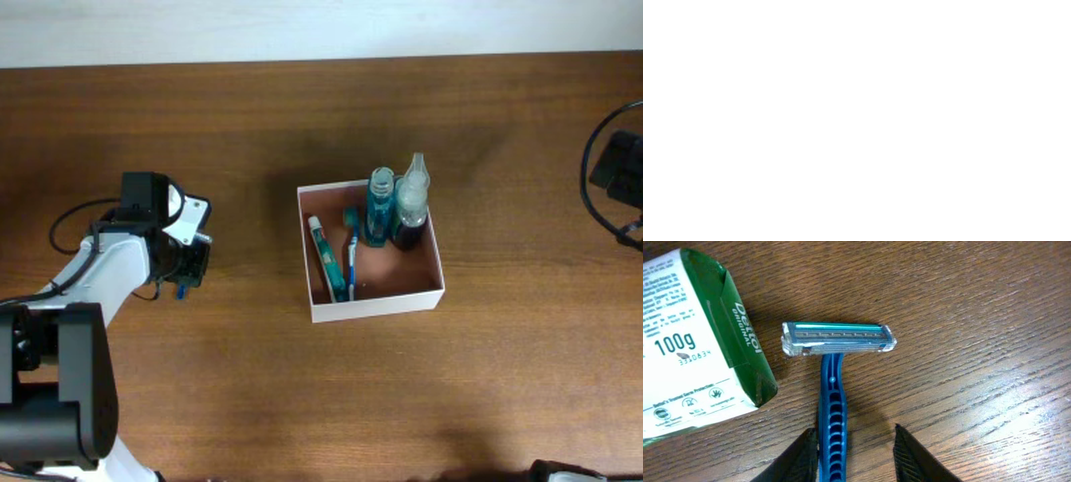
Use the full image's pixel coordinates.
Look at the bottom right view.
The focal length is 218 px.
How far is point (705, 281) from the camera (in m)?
0.071
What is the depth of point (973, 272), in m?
0.095
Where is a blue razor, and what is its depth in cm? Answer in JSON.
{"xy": [832, 412], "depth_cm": 9.1}
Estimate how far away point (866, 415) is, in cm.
10.2
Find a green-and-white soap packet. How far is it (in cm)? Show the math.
Location: (696, 341)
Endpoints: (664, 255), (713, 423)
Size in the image = sqrt((713 - 664)**2 + (423 - 255)**2) = 175 px
Physical size ~ 5.6 cm
Depth = focal length * physical size / size in the image = 218 * 5.6 / 175 = 7.0 cm
